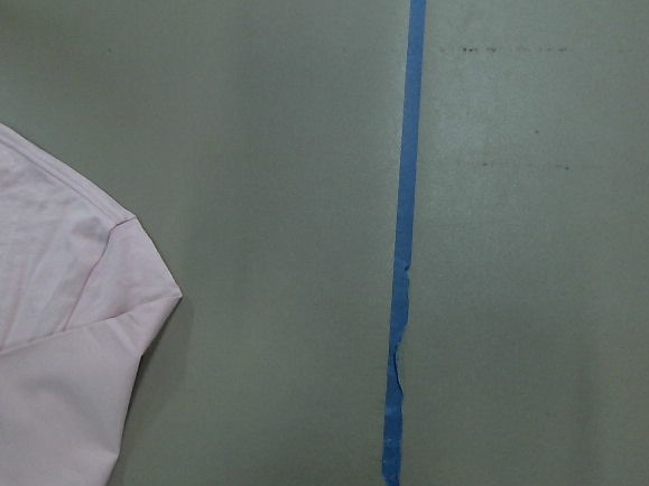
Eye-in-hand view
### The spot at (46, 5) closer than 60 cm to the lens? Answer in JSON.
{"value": true}

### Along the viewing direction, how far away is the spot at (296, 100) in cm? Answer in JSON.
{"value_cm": 34.4}

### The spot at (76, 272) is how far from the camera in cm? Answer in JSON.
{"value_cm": 32.7}

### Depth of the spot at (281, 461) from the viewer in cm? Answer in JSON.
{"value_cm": 28.6}

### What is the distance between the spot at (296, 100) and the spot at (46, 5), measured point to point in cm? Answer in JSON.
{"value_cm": 21.4}

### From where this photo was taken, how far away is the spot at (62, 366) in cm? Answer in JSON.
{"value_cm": 31.0}

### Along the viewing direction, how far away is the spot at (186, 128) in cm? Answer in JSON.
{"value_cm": 34.8}

